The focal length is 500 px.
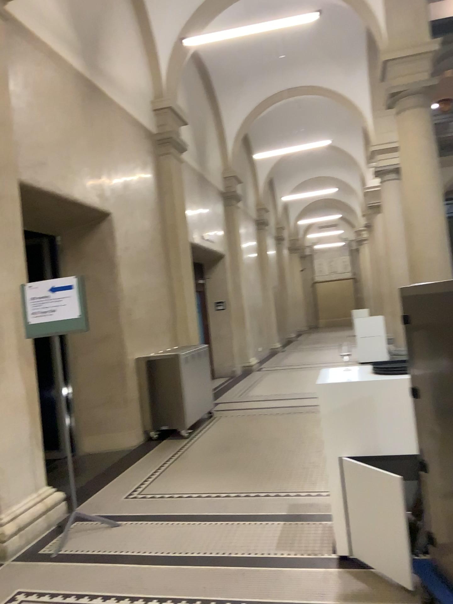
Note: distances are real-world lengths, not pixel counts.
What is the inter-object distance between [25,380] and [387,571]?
107 inches

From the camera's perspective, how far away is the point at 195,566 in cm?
290

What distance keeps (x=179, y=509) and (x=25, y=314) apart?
1844 mm

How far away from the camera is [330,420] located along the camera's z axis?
9.20ft

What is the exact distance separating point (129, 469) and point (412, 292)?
3.59 meters

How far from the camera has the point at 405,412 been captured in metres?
2.70

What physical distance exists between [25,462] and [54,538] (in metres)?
0.59

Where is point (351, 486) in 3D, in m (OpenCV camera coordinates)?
(0.67, 1.00, 2.72)

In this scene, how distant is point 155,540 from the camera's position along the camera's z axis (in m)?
3.28

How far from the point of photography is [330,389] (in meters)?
2.87

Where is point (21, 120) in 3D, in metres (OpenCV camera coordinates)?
(-1.78, -1.55, 4.34)

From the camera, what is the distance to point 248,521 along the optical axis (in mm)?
3416

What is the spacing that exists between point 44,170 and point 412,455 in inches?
148

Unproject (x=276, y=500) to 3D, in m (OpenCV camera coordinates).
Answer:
(0.36, 1.48, 3.73)

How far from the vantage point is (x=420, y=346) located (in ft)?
7.00

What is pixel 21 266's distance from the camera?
3857 mm

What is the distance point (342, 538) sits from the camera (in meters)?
2.83
